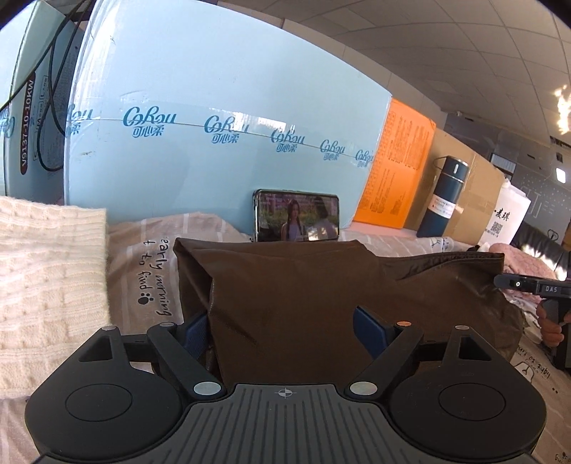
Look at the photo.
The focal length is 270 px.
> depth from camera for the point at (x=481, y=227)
72.3 centimeters from the camera.
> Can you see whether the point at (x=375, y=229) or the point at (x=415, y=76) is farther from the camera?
The point at (x=415, y=76) is further away.
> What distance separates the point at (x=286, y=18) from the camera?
Close to 290.5 centimeters.
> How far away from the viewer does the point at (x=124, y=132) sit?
Roughly 20.2 centimeters.
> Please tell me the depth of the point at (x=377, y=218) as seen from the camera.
The point at (x=377, y=218) sits about 58.5 centimeters away.
